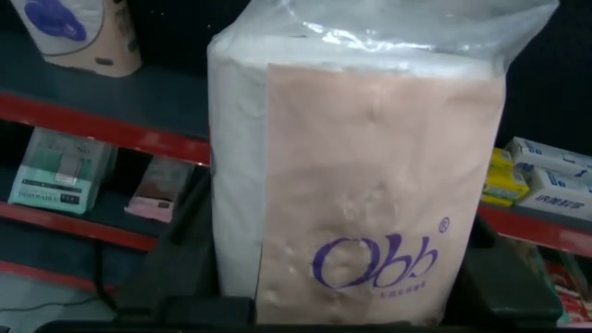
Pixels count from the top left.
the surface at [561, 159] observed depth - 17.6 in
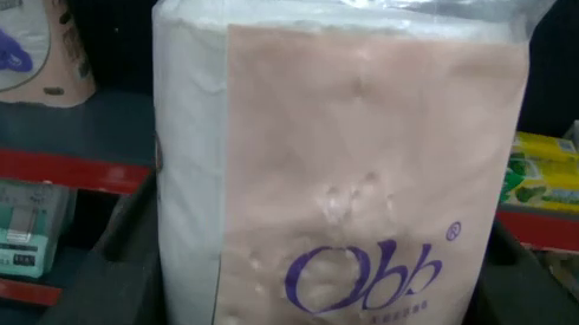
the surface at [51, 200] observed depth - 32.2 in
